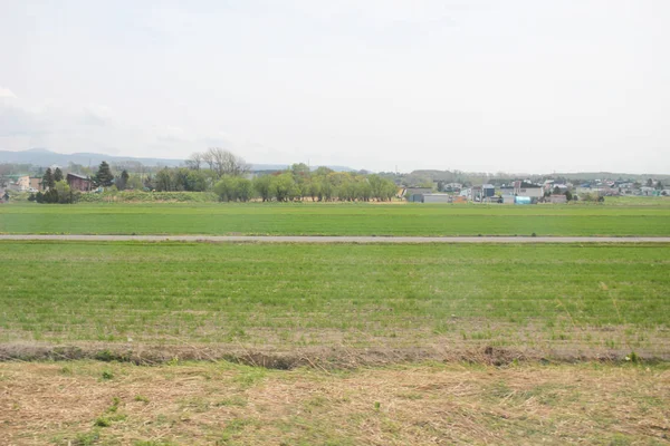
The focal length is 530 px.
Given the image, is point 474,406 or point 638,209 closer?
point 474,406

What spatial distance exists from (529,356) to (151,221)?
42.7m

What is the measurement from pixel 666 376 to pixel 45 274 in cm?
1604

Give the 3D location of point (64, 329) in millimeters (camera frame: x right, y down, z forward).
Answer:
(-4974, 1959, 9719)

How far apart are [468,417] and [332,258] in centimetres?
1587

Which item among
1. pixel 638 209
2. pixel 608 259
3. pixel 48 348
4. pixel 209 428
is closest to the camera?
pixel 209 428

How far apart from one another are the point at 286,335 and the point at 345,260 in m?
11.0

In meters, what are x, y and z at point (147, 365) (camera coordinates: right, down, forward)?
(-2.68, 2.04, 7.59)

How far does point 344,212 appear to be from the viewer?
217ft

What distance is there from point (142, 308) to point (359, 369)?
6360 millimetres

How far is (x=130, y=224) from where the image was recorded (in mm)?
41656

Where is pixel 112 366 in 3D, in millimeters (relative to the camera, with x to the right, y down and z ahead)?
(-3041, 1959, 7223)

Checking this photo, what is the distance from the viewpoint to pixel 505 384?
20.7ft

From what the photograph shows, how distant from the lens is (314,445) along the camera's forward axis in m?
4.70

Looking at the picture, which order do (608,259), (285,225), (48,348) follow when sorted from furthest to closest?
(285,225) → (608,259) → (48,348)

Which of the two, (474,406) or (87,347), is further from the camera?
(87,347)

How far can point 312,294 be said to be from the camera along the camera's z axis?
1334 cm

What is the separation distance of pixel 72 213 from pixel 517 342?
5927 cm

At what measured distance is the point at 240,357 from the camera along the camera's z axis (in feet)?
26.1

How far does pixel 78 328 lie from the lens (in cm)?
984

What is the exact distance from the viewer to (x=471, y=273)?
56.4 feet

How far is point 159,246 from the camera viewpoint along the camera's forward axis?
2519 centimetres
